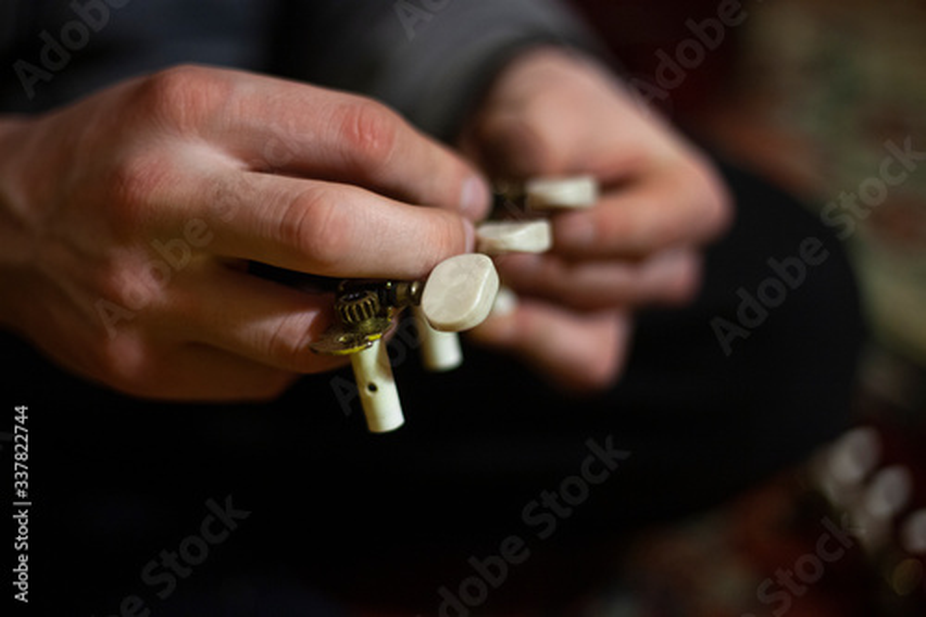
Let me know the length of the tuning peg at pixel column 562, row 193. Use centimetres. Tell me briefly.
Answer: About 1.8 cm.
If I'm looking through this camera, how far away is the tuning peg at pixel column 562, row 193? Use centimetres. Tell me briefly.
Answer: Depth: 29.5 cm.
